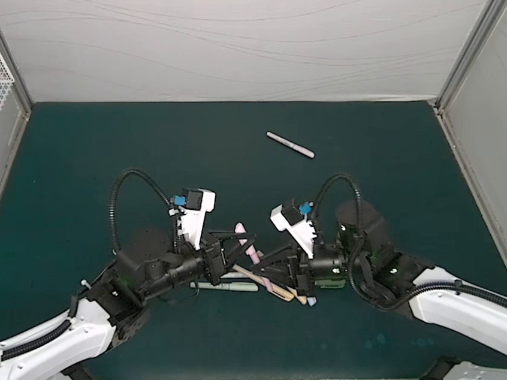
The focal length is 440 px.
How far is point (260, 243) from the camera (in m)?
0.736
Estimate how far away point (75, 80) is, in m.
1.205
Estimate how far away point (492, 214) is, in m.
1.075
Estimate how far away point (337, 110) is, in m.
1.241
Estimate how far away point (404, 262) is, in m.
0.647
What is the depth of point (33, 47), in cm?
112.8
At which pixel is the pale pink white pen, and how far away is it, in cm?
(292, 144), 115.0 cm
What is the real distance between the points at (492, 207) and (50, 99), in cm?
120.9
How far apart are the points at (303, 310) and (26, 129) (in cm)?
85.5
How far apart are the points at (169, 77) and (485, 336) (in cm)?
90.7
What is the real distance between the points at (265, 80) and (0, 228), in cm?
76.1
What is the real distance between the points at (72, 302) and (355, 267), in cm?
40.3
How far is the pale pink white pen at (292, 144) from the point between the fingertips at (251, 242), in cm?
46.1
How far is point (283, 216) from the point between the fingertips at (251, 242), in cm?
8.3
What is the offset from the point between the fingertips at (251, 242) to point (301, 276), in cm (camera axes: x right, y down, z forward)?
7.4, 3.8, -6.1
